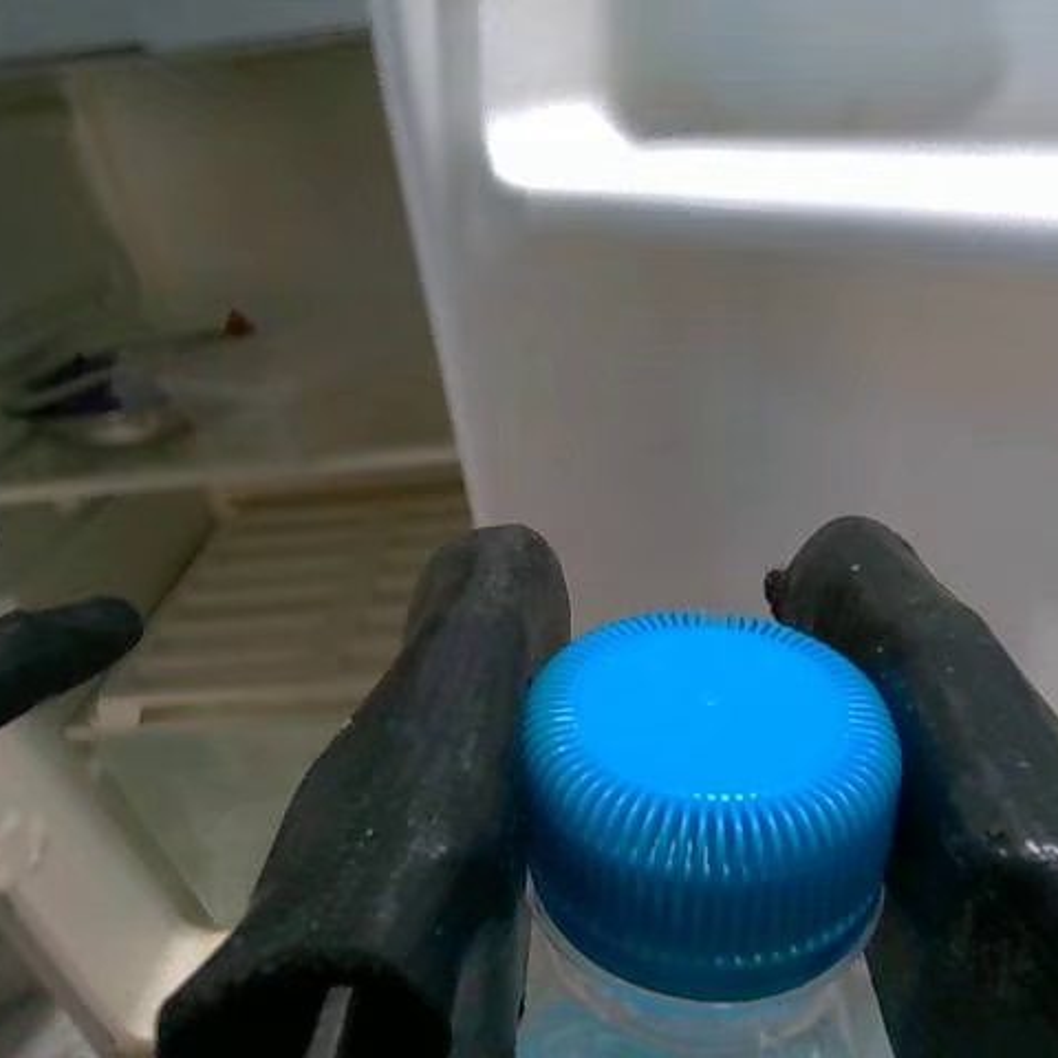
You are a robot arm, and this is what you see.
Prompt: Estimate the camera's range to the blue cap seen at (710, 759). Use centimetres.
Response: 6.4cm.

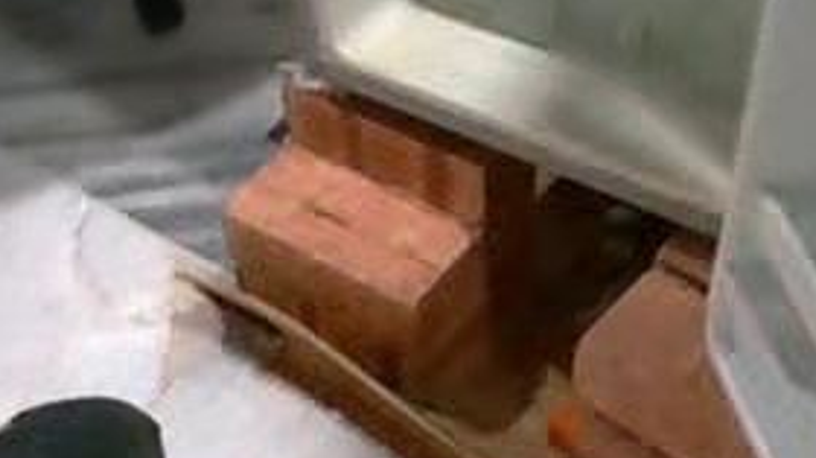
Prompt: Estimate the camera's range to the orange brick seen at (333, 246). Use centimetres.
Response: 92.8cm.

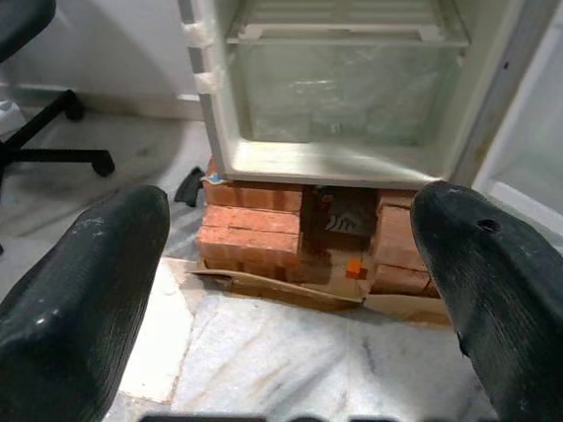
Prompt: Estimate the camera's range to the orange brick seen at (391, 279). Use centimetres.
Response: 74.3cm.

